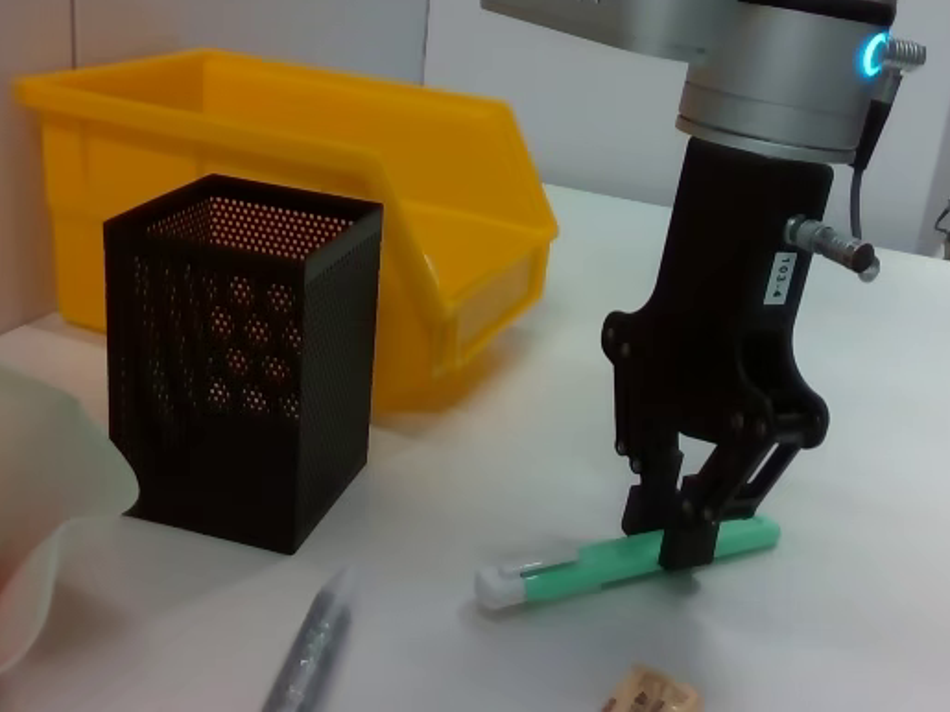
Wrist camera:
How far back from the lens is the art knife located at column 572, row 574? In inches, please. 14.7in
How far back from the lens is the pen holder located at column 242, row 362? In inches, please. 14.5in
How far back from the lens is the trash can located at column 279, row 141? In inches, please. 18.0in
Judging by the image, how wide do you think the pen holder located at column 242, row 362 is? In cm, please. 9.7cm
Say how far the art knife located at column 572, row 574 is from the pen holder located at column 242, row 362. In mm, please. 130mm
